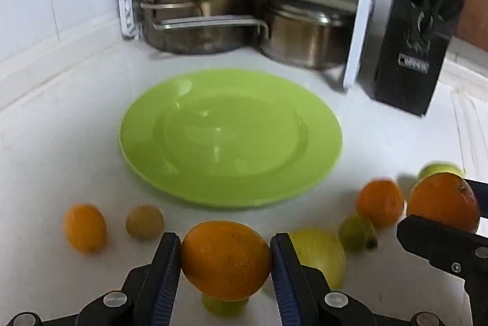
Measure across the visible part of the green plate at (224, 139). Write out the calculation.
Real size ≈ 21.1 cm
Edges: (120, 138), (341, 138)
Apparent size = 341 - 120 = 221 px
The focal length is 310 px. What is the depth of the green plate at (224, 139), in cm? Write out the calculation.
Distance from the camera = focal length · real size / apparent size = 310 · 21.1 / 221 = 29.6 cm
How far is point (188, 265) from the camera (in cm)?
11.0
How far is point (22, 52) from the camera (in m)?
0.369
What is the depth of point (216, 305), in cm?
16.9
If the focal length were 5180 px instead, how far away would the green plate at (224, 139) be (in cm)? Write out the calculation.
Distance from the camera = focal length · real size / apparent size = 5180 · 21.1 / 221 = 494.6 cm
